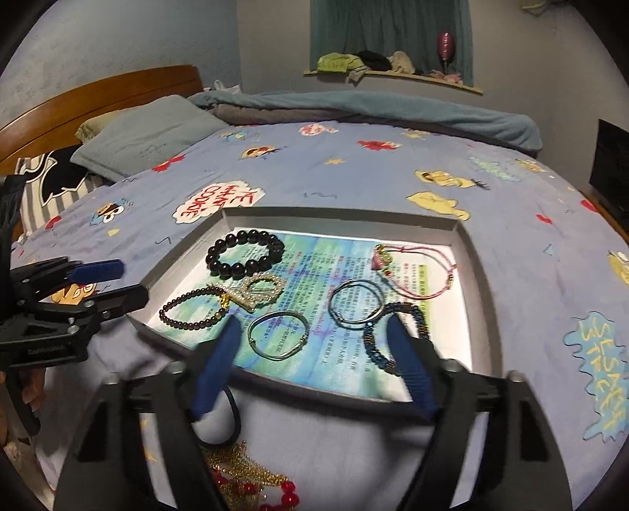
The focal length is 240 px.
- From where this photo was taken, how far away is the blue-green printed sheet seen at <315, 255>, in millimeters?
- 254mm.
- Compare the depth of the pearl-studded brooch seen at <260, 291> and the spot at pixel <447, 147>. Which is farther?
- The spot at pixel <447, 147>.
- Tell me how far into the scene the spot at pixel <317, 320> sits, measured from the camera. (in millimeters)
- 188mm.
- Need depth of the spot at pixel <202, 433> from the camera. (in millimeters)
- 114mm.
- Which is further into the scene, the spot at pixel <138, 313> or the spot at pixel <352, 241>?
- The spot at pixel <352, 241>.
